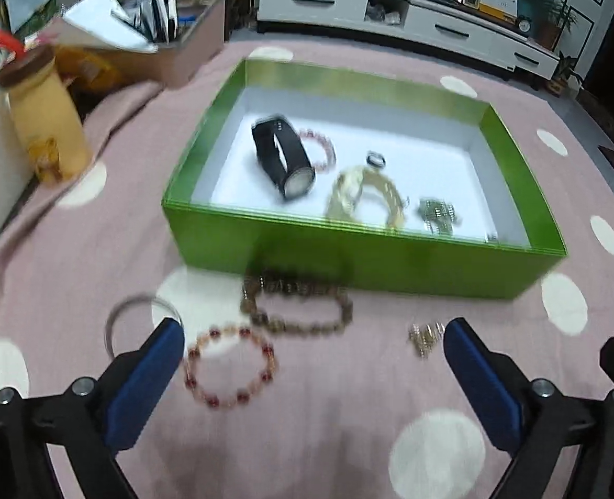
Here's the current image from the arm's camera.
- Say how far pixel 91,197 is from the black watch at 284,156.
- about 19.0 cm
- What's the camera's distance to the yellow jar at 46,117?
- about 20.2 cm
- Is the green box at 355,258 more than 10 cm from where the picture was taken? Reply YES or NO.
- YES
